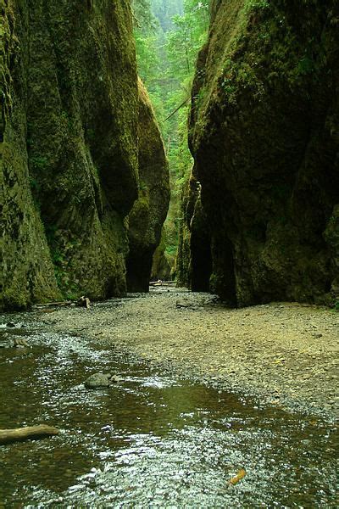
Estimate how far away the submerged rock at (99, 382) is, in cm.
417.6
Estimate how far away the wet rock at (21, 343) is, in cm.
616.8
